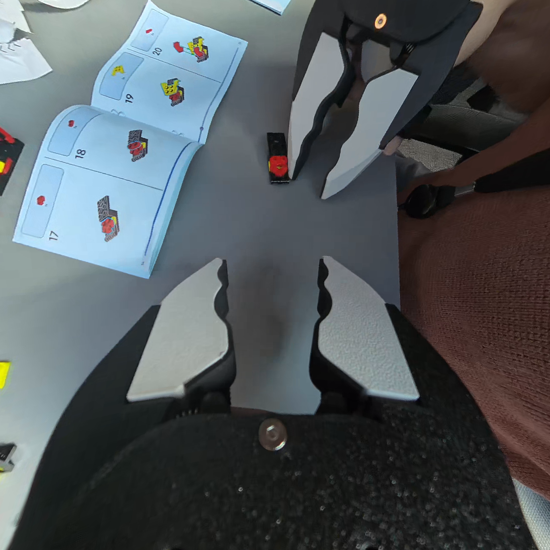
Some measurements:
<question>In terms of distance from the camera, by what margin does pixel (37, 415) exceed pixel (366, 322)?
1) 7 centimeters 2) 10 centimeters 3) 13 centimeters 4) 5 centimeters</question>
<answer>1</answer>
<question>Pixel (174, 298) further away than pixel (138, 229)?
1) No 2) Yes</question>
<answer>1</answer>
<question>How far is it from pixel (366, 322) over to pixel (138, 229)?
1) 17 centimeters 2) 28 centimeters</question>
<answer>1</answer>
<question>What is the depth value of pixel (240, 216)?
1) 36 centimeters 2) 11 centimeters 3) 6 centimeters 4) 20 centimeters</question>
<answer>4</answer>
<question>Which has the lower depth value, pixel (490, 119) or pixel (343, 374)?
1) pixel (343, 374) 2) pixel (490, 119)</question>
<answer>1</answer>
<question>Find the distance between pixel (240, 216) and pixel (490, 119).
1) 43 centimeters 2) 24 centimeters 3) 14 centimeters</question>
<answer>1</answer>
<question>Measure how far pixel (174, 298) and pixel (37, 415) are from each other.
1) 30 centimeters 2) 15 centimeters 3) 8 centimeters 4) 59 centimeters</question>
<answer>2</answer>
